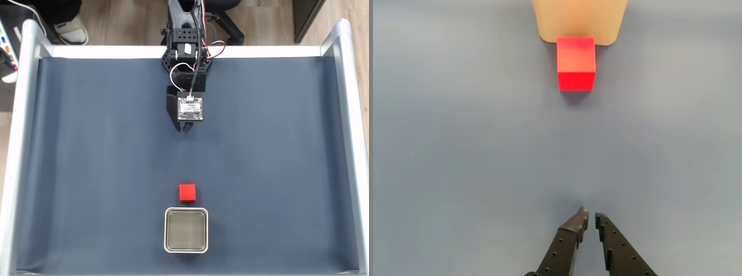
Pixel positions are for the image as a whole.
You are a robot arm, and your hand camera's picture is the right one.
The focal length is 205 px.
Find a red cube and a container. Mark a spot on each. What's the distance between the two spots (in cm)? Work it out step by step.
Red cube: pixel (577, 63), depth: about 16.2 cm
Container: pixel (580, 3), depth: about 15.6 cm
Gap in the image plane: about 4.3 cm
Depth gap = 16.2 - 15.6 = 0.6 cm
Straight-line distance = sqrt(gap in the image plane^2 + depth gap^2) = sqrt(4.3^2 + 0.6^2) = 4.3 cm
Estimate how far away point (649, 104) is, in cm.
18.5
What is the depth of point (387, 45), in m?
0.185
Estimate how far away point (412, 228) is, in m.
0.161
